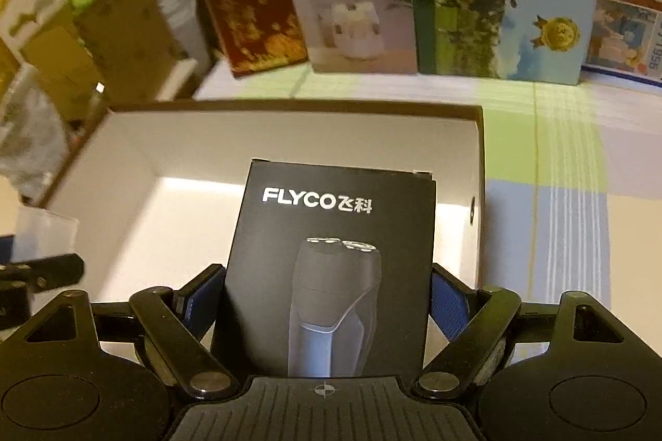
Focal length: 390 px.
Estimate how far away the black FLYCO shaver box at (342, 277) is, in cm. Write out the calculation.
Real size ≈ 6.8 cm
Edges: (227, 268), (429, 284)
Size in pixels = √((429 - 227)² + (284 - 268)²) = 203 px
Depth = focal length · real size / size in pixels = 390 · 6.8 / 203 = 13.1 cm
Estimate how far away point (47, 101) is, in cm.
82.9
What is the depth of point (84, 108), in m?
0.94
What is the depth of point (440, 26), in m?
0.38
